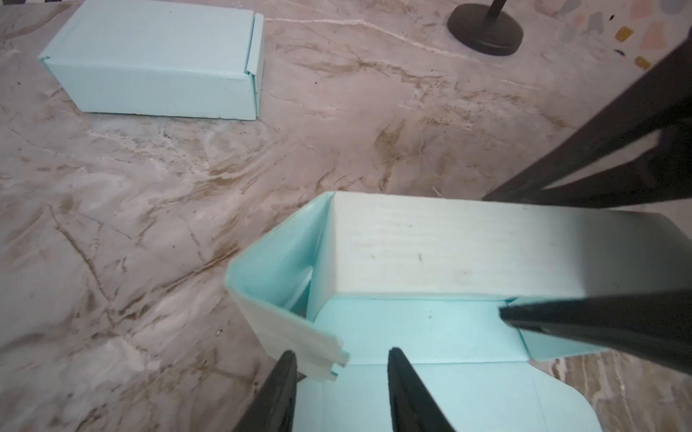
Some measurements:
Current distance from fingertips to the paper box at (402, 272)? Something like 4.6 centimeters.
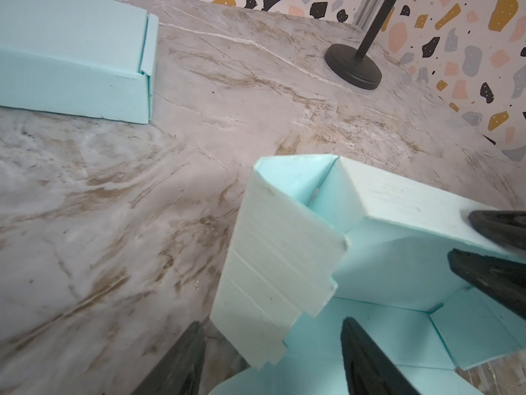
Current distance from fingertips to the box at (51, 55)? Something like 21.3 centimeters.
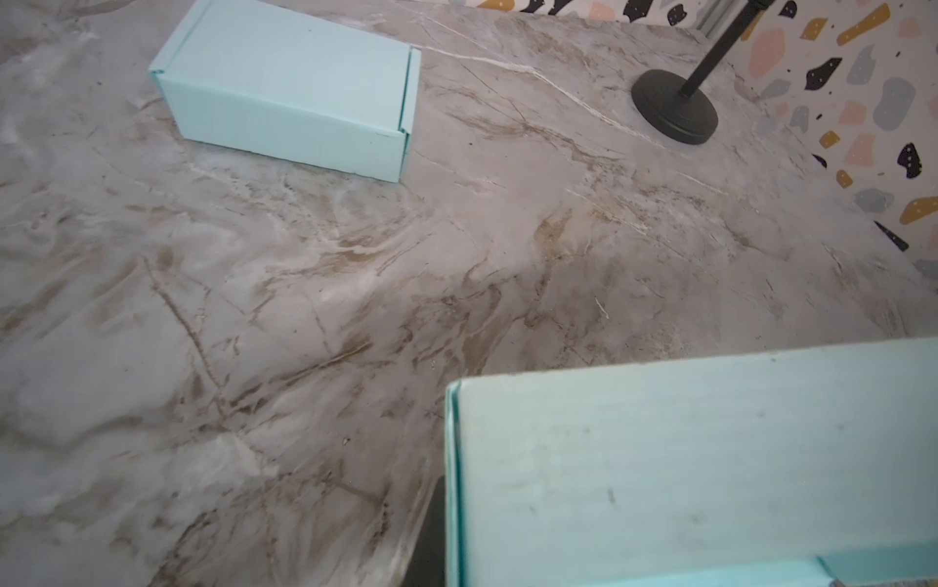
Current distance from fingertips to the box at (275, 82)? Something like 25.9 centimeters.
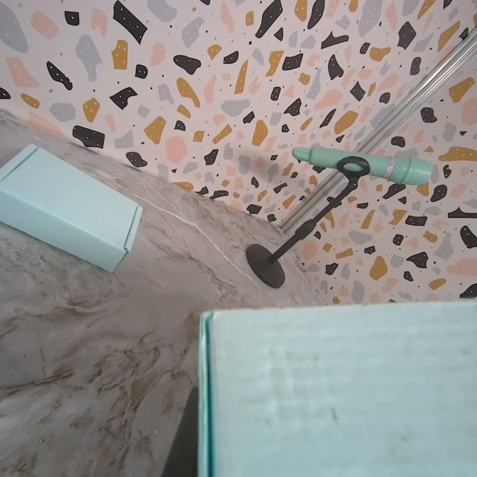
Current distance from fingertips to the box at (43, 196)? Something like 30.3 centimeters.
